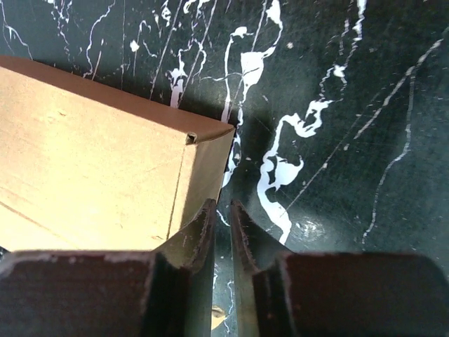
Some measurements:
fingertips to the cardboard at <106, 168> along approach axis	1.0 centimetres
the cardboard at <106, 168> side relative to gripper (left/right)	left
